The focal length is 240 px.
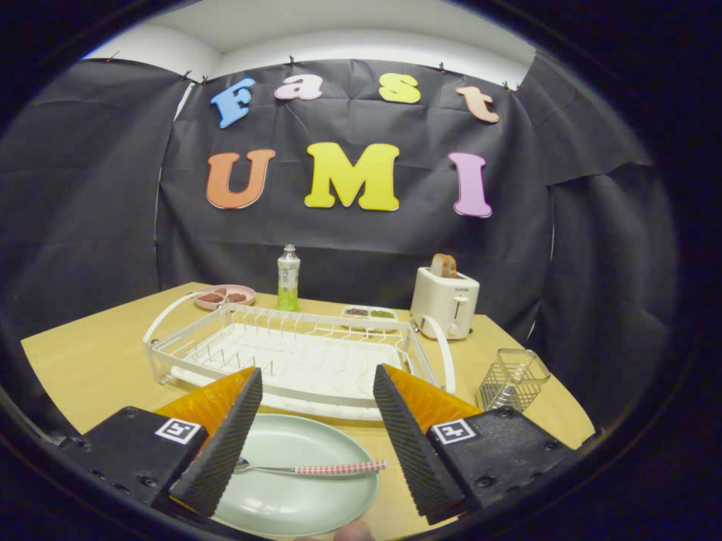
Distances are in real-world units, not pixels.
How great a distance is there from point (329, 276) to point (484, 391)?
70.4 cm

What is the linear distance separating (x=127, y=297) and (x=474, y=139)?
1.69m

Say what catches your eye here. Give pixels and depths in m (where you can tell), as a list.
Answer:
- wire basket (512, 379)
- white dish rack (292, 353): 0.402 m
- pink plate (225, 296): 0.656 m
- green-labelled bottle (288, 278): 0.621 m
- white toaster (444, 300): 0.545 m
- small divided tray (369, 312): 0.721 m

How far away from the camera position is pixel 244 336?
42.8 centimetres

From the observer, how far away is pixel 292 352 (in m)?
0.41

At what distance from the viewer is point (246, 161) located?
816mm

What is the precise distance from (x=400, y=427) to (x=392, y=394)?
24 mm

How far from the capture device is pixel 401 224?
2.874 ft

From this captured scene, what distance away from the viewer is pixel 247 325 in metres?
0.48

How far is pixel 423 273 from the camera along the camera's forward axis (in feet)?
2.24

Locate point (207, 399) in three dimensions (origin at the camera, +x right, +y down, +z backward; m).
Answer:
(-0.072, 0.073, -0.083)

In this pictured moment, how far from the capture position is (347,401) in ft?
0.72

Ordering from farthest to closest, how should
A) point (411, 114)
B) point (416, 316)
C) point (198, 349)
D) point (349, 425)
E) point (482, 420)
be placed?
point (411, 114)
point (416, 316)
point (198, 349)
point (349, 425)
point (482, 420)

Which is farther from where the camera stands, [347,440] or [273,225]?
[273,225]

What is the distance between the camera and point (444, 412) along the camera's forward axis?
88 millimetres

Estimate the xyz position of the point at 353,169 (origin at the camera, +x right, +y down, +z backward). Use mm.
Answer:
(-14, -438, -845)

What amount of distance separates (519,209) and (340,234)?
799 millimetres

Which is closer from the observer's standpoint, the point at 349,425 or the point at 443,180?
the point at 349,425
